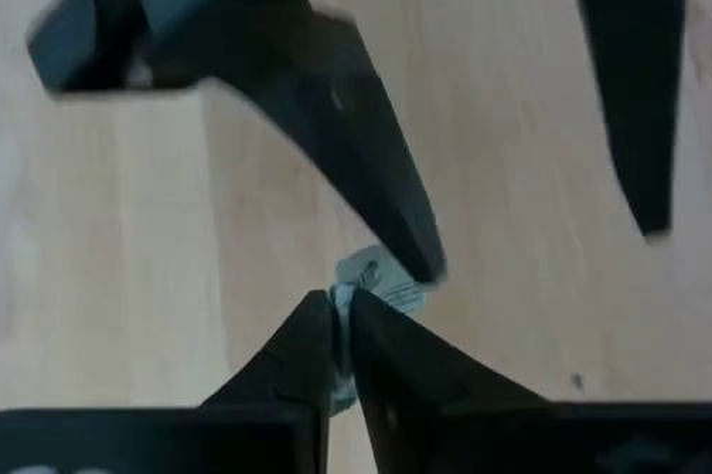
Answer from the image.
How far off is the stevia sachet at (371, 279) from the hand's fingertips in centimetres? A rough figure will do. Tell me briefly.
Something like 1 cm.
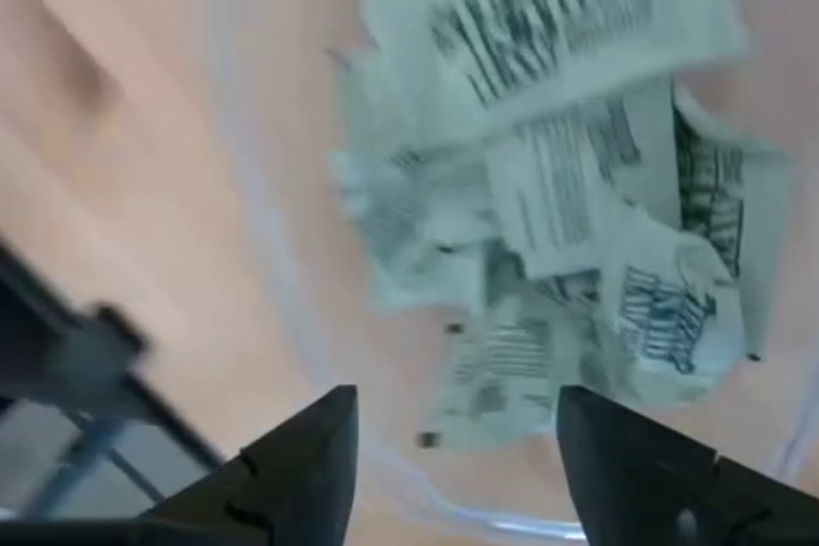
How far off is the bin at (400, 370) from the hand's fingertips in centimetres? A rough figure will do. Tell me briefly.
Something like 8 cm.
